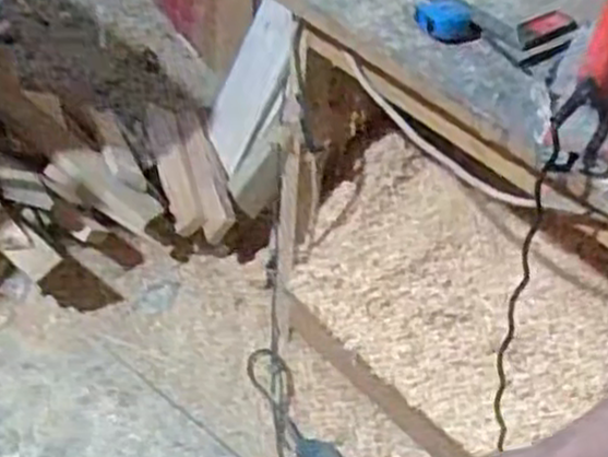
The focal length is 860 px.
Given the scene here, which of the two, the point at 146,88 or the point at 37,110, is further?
the point at 146,88

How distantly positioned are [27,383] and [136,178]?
17.73 inches

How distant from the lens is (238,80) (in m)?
1.844

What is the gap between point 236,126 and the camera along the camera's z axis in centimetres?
192.5

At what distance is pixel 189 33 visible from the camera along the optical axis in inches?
98.38

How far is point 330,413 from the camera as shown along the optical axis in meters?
1.619

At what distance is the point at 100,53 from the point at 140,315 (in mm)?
818

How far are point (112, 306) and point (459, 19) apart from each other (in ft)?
3.073

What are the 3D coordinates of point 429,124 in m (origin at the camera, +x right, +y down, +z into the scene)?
(0.158, -0.130, 1.083)

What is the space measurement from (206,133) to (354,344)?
713mm

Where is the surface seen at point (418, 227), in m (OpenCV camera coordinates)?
(0.196, 0.000, 1.464)

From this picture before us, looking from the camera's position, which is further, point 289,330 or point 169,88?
point 169,88

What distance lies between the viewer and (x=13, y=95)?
182.3 cm

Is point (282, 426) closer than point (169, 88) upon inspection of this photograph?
Yes

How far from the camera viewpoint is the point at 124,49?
2.282 metres

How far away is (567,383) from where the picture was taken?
1.280 meters

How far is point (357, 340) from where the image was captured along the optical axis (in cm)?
147.9

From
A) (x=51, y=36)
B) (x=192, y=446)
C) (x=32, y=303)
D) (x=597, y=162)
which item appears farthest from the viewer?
(x=51, y=36)

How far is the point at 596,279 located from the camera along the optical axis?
1.314 m

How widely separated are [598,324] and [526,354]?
0.121m

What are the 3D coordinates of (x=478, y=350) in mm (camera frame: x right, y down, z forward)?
(289, 201, 1392)

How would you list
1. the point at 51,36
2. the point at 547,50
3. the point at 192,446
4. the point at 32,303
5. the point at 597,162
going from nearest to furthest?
the point at 597,162
the point at 547,50
the point at 192,446
the point at 32,303
the point at 51,36

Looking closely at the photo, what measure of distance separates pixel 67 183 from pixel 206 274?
0.332 metres
